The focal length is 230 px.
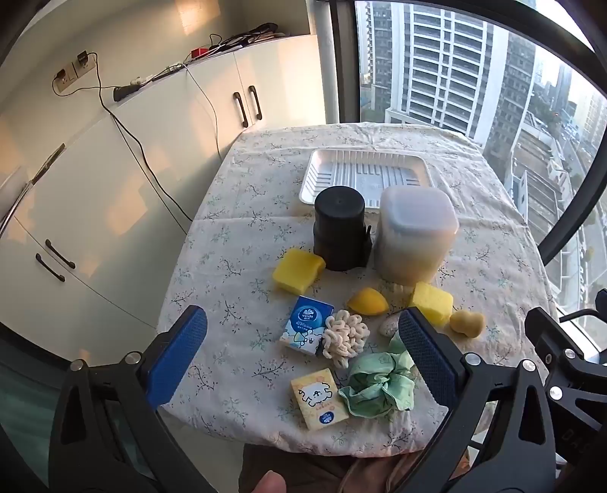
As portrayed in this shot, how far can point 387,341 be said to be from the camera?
0.982 feet

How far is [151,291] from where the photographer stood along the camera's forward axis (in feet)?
2.368

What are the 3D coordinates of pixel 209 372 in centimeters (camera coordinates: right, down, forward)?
(-13.9, 19.6, 29.7)

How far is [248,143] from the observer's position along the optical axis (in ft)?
2.173

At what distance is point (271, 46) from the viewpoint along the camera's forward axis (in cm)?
56.4

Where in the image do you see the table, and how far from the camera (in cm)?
(493, 235), 37.0 cm

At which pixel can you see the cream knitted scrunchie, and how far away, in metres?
(343, 338), 0.277 metres

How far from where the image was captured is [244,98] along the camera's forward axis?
24.77 inches

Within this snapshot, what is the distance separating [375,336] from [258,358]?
0.170 metres

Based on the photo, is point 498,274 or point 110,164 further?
point 110,164

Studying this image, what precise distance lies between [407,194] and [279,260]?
0.770 feet

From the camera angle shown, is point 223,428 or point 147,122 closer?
point 223,428

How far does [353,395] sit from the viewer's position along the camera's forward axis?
0.758 ft

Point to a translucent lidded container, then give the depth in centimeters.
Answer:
(415, 235), 26.5 centimeters

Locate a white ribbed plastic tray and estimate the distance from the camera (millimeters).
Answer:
(366, 176), 504 millimeters

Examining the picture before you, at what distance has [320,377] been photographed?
0.857ft

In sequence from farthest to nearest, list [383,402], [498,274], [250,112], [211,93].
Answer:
1. [250,112]
2. [211,93]
3. [498,274]
4. [383,402]

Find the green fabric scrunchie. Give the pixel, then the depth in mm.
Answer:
(376, 387), 231 mm

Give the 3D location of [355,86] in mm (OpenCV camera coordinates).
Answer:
(241, -698, 858)

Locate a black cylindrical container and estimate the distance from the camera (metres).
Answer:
(339, 228), 0.305 metres

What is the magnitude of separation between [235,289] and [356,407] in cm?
26.3

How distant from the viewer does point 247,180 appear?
0.544m

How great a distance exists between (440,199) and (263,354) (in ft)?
1.095
